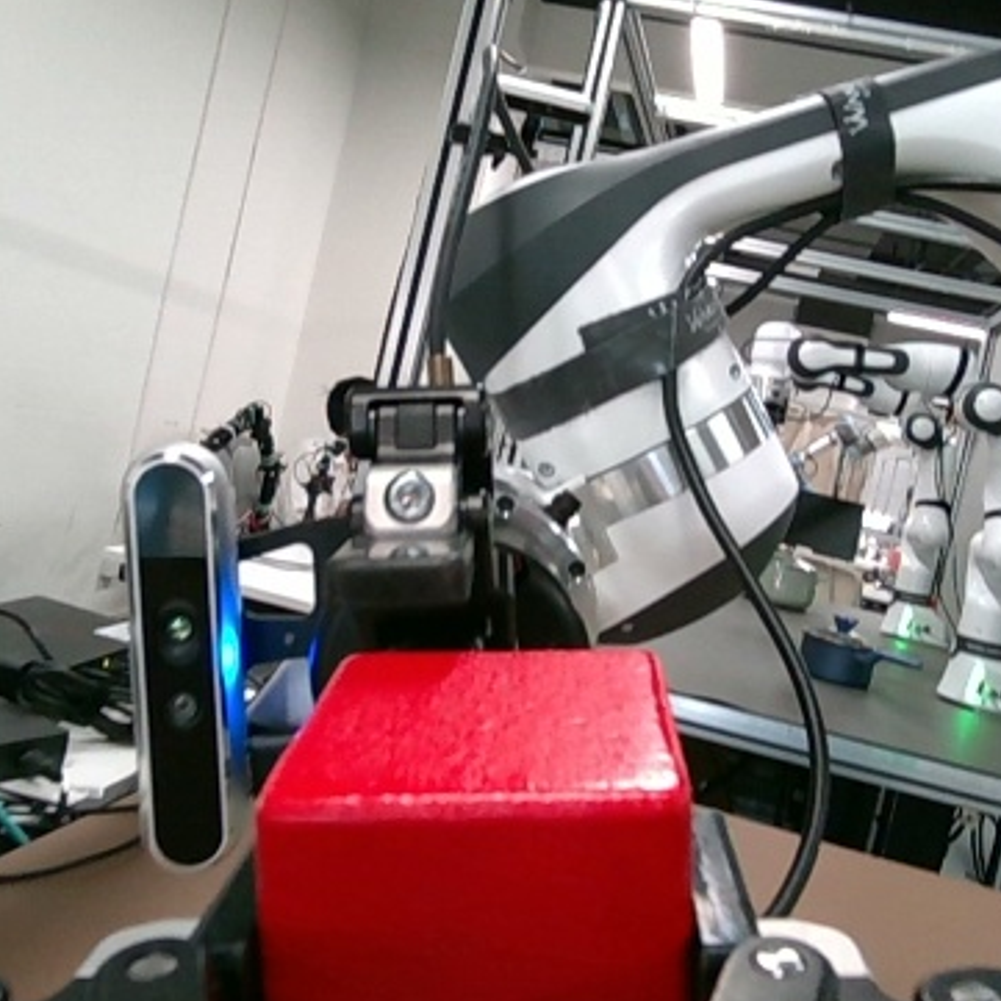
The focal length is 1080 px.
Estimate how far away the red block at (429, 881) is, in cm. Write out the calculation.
Real span ≈ 4.9 cm
Edges: (256, 881), (691, 881)
Span in the image = 691 - 256 = 435 px
Distance = focal length · real span / span in the image = 1080 · 4.9 / 435 = 12.2 cm
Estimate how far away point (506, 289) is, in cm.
42.9
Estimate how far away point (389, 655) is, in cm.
16.0
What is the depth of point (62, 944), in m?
0.653
